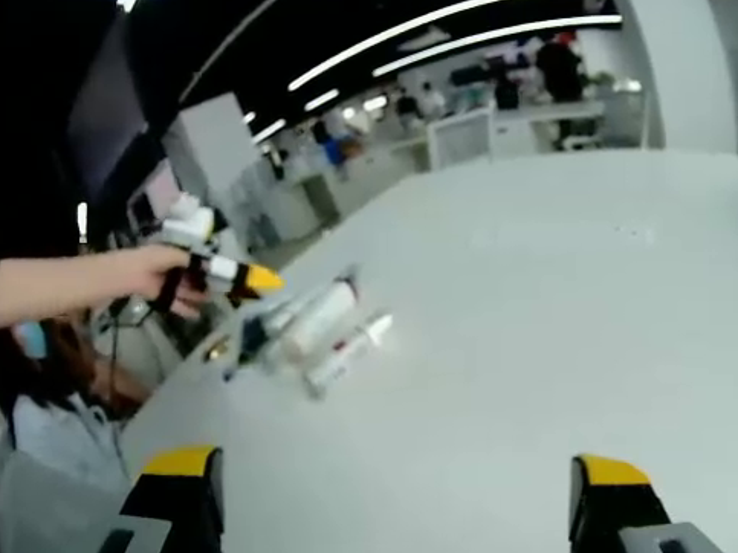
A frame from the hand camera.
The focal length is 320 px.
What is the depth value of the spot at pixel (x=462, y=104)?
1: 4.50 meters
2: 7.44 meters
1

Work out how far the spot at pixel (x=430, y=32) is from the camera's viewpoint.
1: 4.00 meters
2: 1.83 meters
1

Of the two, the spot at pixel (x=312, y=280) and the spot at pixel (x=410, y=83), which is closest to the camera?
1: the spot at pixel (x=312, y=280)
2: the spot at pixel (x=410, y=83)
1

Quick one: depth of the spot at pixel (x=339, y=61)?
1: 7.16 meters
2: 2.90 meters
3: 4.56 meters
3

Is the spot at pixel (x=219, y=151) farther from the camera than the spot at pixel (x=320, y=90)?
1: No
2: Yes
1

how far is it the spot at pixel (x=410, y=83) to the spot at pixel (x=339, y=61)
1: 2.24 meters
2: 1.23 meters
2

